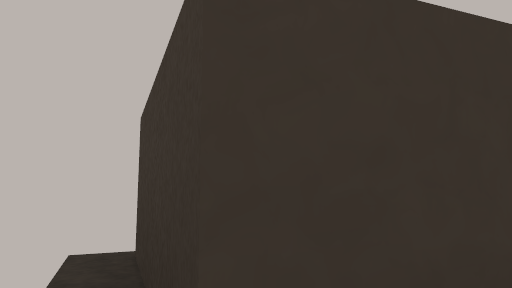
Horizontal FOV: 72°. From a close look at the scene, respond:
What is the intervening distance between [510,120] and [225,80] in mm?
2192

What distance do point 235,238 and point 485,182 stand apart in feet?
6.012

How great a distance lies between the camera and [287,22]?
78.85 inches

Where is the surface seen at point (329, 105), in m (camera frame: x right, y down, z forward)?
(0.423, -0.222, 2.041)

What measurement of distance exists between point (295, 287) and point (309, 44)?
1334 millimetres

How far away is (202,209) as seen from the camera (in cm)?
169.9

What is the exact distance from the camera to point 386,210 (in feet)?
6.894

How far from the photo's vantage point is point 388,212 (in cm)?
210.5

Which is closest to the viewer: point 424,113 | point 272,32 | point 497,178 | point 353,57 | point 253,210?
point 253,210

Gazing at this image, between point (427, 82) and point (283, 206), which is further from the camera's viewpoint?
point (427, 82)

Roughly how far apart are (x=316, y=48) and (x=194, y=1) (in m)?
0.758

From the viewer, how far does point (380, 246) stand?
6.741 ft

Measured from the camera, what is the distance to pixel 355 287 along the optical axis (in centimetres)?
196.0

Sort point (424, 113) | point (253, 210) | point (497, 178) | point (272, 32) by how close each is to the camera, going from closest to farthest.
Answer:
1. point (253, 210)
2. point (272, 32)
3. point (424, 113)
4. point (497, 178)

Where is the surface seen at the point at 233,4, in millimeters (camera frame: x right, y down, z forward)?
(-120, -744, 1891)

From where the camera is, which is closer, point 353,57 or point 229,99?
point 229,99

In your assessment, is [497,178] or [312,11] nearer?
[312,11]

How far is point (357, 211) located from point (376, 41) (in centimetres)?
106.6

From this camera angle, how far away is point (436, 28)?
2444mm

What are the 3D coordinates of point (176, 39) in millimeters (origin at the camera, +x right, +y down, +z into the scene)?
(-596, -784, 2657)

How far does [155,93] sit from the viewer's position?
13.081 ft

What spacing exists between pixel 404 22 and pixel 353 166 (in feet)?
3.479

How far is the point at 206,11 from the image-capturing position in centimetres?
182.9
